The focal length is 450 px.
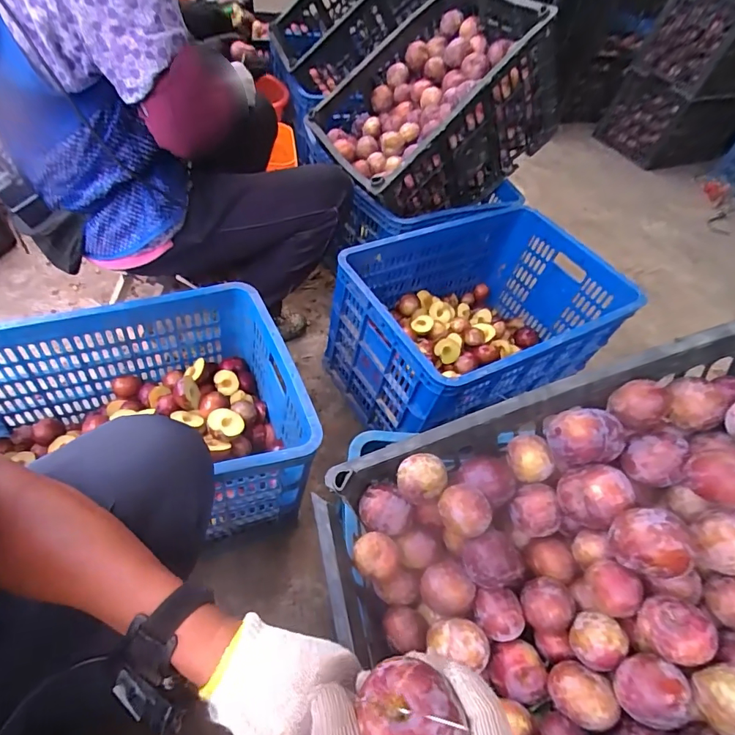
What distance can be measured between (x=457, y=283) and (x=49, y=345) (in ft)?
3.047

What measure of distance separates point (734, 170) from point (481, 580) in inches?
90.67

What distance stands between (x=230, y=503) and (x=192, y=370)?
11.21 inches

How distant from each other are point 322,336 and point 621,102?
1.956 meters

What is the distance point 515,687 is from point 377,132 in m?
1.136

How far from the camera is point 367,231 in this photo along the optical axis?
115.3 centimetres

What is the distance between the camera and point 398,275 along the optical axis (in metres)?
1.062

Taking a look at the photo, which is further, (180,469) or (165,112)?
(165,112)

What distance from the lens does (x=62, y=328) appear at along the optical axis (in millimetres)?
673

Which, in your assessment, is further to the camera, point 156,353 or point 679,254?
point 679,254

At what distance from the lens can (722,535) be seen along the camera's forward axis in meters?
0.413

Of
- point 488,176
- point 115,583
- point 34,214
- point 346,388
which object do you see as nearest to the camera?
point 115,583

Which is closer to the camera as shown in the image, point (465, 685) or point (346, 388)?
point (465, 685)

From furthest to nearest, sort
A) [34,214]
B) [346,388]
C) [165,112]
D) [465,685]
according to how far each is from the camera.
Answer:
[346,388] → [34,214] → [165,112] → [465,685]

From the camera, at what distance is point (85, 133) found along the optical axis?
62.1 cm

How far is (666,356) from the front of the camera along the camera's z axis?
0.492m

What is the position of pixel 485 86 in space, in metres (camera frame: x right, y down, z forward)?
(0.227, -0.557, 0.981)

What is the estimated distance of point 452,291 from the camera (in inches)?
48.63

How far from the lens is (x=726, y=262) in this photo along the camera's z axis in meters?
1.812

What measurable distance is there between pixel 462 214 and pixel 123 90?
0.720m

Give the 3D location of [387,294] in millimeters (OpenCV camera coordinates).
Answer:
(40, -167, 1089)

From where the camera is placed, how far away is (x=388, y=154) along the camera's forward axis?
3.570 feet

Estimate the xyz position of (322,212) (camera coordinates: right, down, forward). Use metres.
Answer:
(-0.092, -0.294, 0.887)
